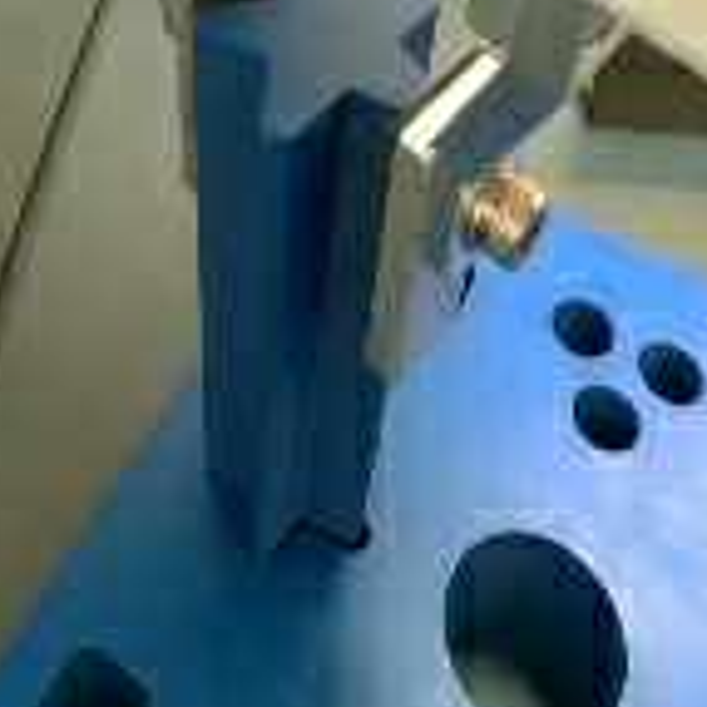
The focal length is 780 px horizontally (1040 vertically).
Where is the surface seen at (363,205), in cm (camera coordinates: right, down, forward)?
(0.1, -1.8, 13.0)

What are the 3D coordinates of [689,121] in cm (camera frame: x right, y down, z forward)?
(15.7, -8.2, 38.7)

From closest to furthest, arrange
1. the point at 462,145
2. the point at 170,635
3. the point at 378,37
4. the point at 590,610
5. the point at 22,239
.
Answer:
the point at 462,145
the point at 378,37
the point at 170,635
the point at 590,610
the point at 22,239

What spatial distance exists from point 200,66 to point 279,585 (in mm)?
99

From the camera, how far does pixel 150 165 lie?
1.137 feet

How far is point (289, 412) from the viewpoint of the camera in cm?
15.8

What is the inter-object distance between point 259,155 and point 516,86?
3.9 cm

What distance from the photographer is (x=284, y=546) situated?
194 mm

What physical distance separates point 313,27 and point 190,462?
10.4cm

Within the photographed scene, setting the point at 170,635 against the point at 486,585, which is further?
the point at 486,585

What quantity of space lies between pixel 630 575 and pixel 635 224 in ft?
0.592

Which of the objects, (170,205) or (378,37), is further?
(170,205)

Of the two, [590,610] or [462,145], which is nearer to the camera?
[462,145]

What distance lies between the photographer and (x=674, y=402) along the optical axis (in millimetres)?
250

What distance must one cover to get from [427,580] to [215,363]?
69 mm

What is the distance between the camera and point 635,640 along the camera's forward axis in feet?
0.627

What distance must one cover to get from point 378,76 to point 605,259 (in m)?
0.157

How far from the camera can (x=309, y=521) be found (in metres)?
0.192

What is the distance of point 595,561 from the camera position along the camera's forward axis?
0.661 ft

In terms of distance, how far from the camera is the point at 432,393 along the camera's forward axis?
0.225m

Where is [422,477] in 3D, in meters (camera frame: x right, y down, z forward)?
(0.018, 0.025, 0.210)

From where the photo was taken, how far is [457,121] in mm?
107

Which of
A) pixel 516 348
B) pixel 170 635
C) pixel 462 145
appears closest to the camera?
pixel 462 145
